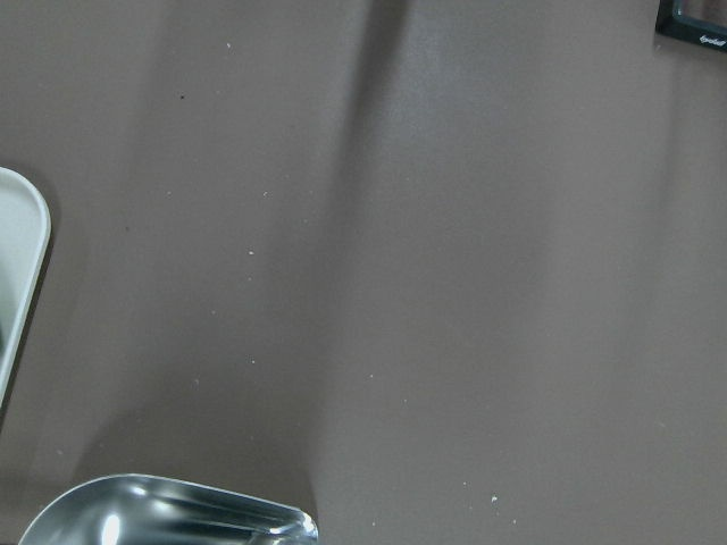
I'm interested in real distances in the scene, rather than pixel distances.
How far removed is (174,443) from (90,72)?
9.02 inches

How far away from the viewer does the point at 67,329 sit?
306 mm

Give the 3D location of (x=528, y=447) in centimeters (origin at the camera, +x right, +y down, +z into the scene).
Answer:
(9.6, 10.4, 30.9)

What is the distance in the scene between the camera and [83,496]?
0.859ft

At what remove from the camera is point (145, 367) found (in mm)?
305

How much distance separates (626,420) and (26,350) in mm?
354

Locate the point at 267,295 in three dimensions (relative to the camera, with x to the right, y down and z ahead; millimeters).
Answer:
(-58, 15, 312)

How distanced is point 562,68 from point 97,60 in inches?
11.38

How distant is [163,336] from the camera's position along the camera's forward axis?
307 mm

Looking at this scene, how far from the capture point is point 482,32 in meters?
0.332

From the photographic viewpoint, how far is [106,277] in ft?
1.015

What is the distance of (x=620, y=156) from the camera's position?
1.074ft

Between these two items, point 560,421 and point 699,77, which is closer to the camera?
point 560,421

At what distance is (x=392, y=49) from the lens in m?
0.328

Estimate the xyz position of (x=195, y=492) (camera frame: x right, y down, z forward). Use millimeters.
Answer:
(-90, 118, 279)

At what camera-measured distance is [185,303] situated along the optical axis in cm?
31.0

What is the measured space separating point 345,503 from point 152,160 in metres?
0.233

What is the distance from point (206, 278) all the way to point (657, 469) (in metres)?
0.290

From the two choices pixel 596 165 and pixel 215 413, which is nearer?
pixel 215 413

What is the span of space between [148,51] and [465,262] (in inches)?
9.19
